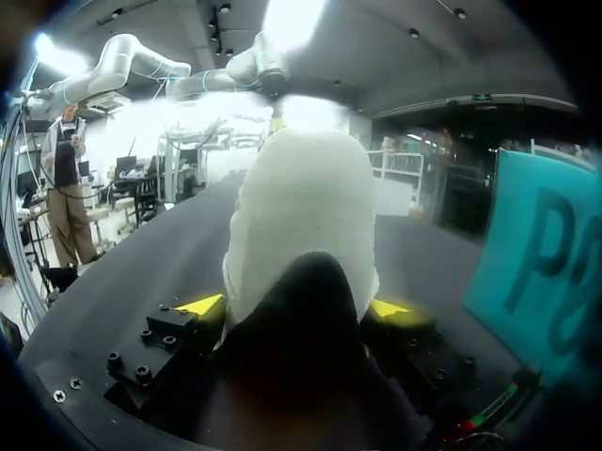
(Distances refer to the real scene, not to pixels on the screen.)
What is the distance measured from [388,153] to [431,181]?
1247mm

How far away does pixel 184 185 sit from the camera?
3222mm

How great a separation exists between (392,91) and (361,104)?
4.109 ft

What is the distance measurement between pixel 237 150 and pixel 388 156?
3.153 meters

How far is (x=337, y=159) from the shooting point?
2.71 inches

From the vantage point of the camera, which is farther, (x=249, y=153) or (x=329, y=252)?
(x=249, y=153)

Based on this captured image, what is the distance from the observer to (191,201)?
512 millimetres

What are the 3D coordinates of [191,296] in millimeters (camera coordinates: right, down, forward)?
(-85, 56, 141)

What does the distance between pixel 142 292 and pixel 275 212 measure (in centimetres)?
15.3

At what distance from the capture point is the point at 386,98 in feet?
11.597

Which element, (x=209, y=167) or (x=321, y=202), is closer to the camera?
(x=321, y=202)

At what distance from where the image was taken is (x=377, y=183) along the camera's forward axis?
18.95 inches

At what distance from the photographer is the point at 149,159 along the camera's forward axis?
144.86 inches

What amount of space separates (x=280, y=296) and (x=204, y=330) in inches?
1.73

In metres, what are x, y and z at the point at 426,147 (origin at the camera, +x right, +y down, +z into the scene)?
(2.248, -1.370, 2.649)

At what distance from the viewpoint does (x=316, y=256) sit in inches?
2.80

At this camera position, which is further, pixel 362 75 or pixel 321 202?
pixel 362 75

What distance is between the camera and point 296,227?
72 mm

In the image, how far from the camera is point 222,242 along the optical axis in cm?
25.4

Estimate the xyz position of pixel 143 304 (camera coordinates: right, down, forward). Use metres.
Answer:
(-0.122, 0.062, 0.117)

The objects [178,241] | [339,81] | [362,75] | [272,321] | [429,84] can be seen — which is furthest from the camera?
[339,81]

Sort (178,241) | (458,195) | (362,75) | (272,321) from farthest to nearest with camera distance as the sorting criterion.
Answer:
(362,75)
(458,195)
(178,241)
(272,321)

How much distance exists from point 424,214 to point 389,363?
3755 mm
